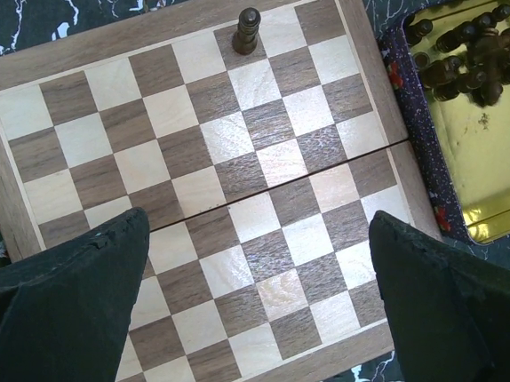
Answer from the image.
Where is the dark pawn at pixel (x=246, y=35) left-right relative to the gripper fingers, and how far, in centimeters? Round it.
1 to the left
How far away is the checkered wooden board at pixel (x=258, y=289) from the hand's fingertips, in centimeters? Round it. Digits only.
14
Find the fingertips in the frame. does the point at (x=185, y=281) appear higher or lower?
lower
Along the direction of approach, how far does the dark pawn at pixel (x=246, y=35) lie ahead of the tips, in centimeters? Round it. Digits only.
14
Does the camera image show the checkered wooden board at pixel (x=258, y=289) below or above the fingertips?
below
